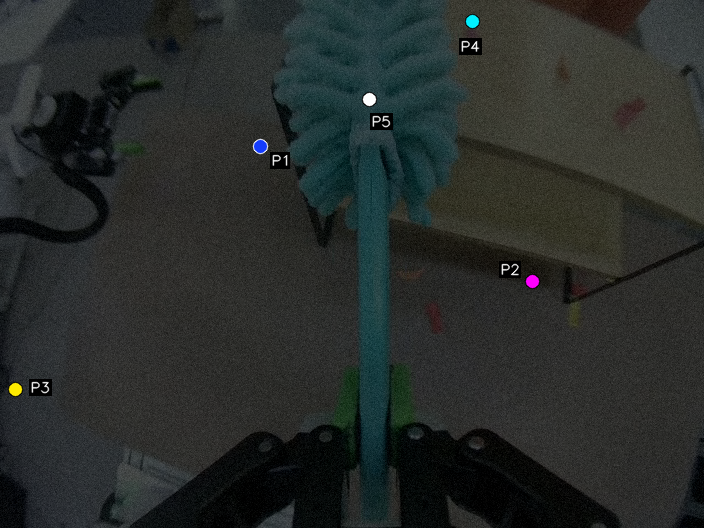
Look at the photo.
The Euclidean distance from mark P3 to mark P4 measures 217.6 centimeters.
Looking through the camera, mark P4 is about 29.0 centimeters away.
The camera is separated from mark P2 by 58.1 centimeters.
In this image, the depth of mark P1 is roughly 63.9 centimeters.
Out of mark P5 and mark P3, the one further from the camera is mark P3.
